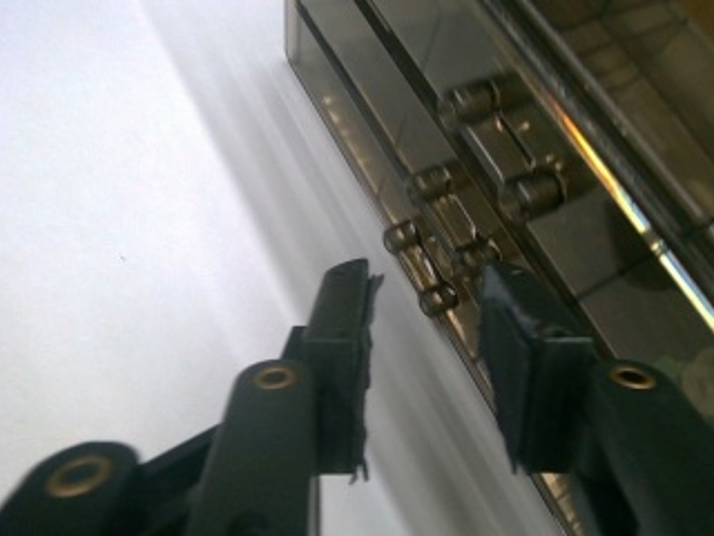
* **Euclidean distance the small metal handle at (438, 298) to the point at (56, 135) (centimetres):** 15.5
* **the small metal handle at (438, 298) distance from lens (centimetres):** 16.3
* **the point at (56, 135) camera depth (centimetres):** 18.9
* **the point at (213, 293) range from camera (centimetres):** 17.3
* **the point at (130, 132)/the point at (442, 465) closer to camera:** point at (442, 465)
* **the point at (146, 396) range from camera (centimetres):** 15.8
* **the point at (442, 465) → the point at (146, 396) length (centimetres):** 9.9
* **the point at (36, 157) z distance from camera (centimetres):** 18.4
